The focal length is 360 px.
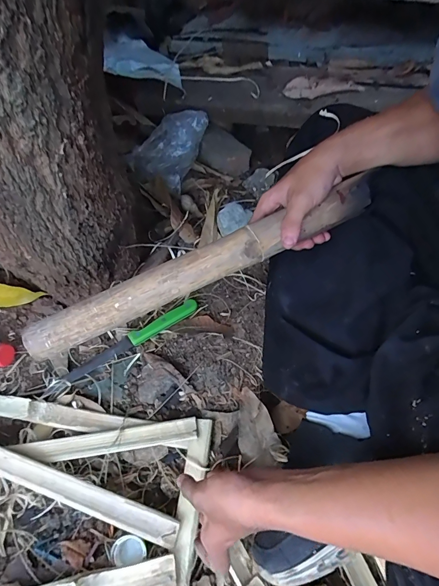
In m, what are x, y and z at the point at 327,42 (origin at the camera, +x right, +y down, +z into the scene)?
(0.229, -0.533, 0.758)

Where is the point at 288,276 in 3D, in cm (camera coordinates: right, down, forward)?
(9.0, -2.2, 47.0)

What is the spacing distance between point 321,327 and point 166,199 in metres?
0.412

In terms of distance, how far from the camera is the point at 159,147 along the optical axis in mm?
724

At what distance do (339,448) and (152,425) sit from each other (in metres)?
0.238

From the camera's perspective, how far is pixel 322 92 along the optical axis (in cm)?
69.6

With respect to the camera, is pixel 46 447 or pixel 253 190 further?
pixel 253 190

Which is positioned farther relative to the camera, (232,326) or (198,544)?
(232,326)

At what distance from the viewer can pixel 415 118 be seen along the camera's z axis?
0.408 m

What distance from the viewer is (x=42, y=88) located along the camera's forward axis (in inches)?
11.98

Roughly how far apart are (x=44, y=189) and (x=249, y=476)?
35.3 cm

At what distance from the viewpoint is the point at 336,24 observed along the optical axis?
0.765 meters

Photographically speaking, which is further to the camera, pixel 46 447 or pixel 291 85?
pixel 291 85

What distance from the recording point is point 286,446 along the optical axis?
1.496 feet

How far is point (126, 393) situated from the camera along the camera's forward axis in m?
0.517

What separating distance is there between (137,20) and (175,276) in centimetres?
81.5

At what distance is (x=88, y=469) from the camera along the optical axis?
46.1 centimetres

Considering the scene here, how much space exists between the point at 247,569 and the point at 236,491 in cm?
14.1

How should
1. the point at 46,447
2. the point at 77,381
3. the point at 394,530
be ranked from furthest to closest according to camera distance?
1. the point at 77,381
2. the point at 46,447
3. the point at 394,530

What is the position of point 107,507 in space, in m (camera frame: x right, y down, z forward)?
(-0.132, 0.253, 0.420)

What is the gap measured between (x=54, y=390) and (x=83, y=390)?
0.126 ft

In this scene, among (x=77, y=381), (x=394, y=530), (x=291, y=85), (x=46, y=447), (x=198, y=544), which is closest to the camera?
(x=394, y=530)

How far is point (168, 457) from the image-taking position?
1.548 ft
